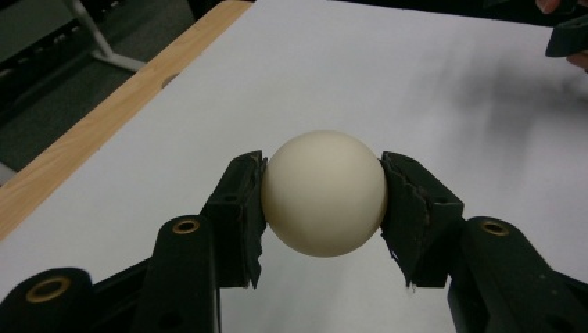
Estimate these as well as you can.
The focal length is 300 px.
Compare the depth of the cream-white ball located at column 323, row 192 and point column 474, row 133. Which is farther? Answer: Point column 474, row 133
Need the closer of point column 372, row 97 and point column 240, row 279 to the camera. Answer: Point column 240, row 279
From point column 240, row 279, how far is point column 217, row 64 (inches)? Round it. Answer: 16 in
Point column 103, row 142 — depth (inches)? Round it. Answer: 15 in
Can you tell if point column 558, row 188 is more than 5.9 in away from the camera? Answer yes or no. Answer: Yes
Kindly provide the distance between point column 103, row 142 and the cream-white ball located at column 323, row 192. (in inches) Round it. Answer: 16 in
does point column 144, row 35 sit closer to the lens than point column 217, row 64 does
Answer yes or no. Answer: No
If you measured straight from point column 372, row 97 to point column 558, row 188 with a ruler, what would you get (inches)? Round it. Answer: 8 in
